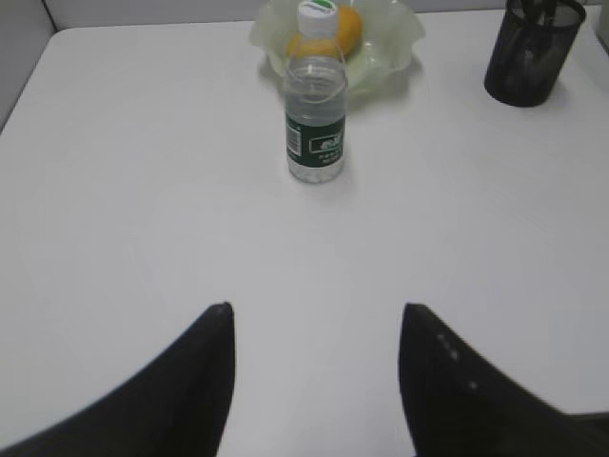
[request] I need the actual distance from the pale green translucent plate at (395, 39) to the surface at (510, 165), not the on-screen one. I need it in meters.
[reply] 0.221 meters.
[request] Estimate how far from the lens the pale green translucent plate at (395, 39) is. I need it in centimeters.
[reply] 59.8 centimeters.
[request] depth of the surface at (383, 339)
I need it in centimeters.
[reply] 37.5 centimeters.
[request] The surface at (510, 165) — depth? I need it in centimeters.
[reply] 49.9 centimeters.
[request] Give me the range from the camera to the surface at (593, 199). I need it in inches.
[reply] 18.4 inches.
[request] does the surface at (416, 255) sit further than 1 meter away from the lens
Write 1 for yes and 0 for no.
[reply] 0
